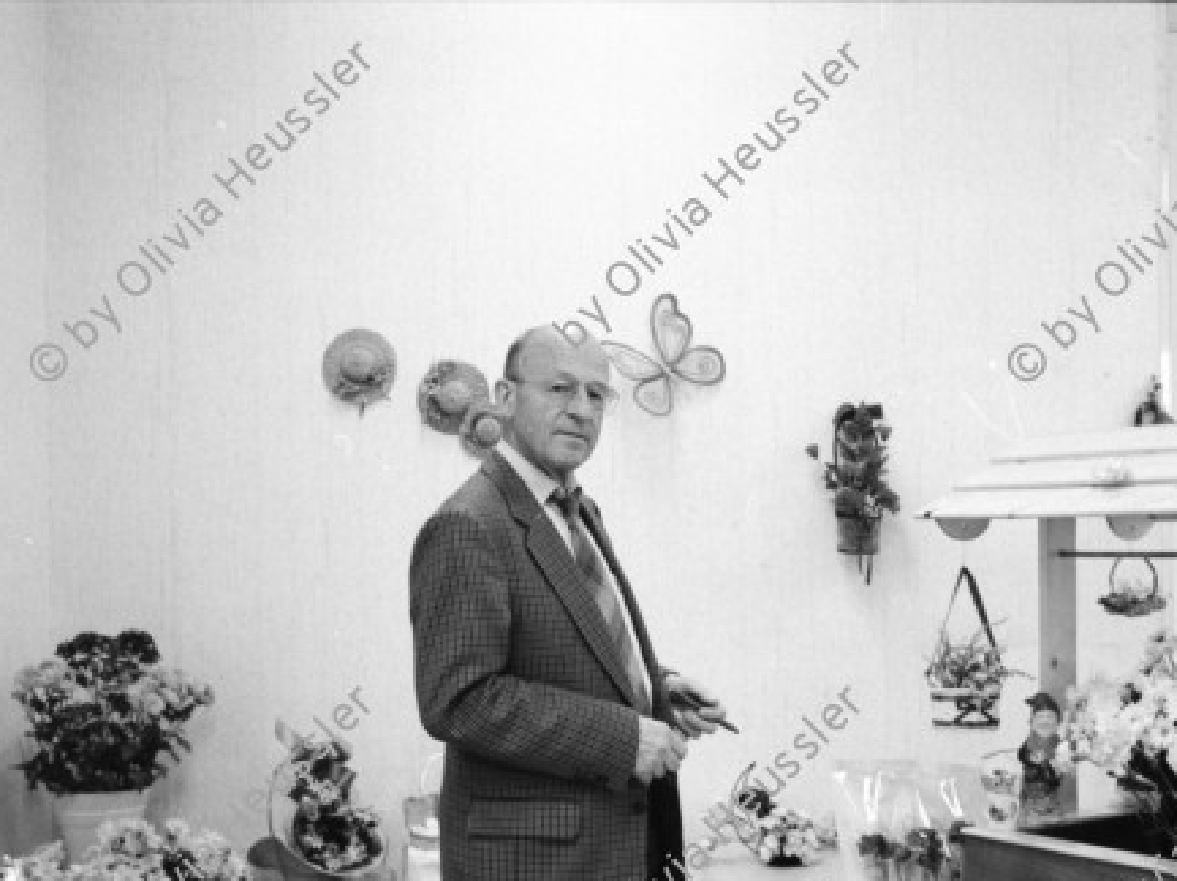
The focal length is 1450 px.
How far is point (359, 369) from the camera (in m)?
4.586
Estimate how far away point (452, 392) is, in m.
4.605
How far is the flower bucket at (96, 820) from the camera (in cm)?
408.2
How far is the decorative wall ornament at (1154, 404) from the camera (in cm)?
484.8
